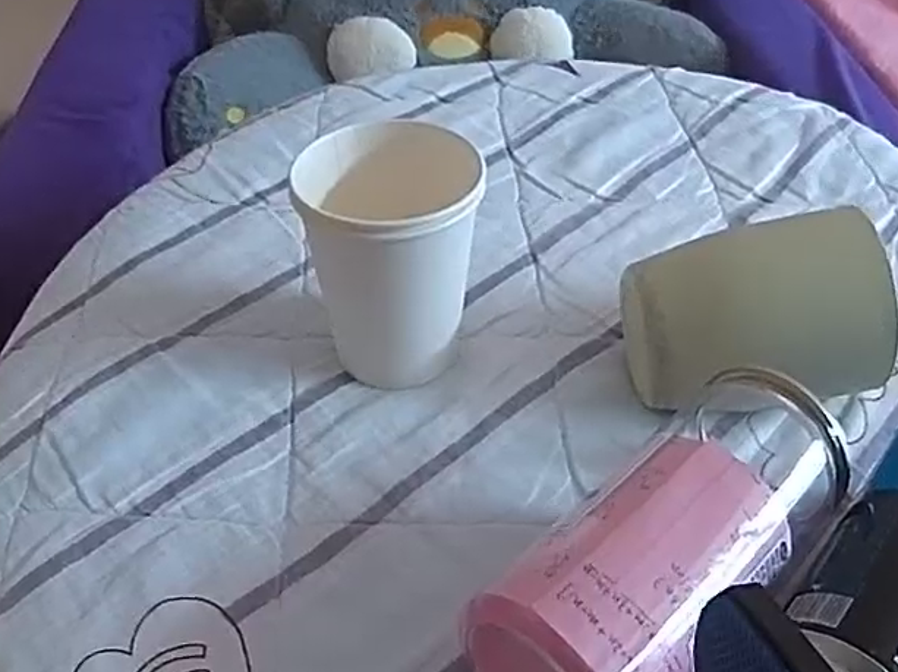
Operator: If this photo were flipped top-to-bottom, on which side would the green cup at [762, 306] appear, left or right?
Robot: Right.
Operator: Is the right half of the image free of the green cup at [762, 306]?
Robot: No.
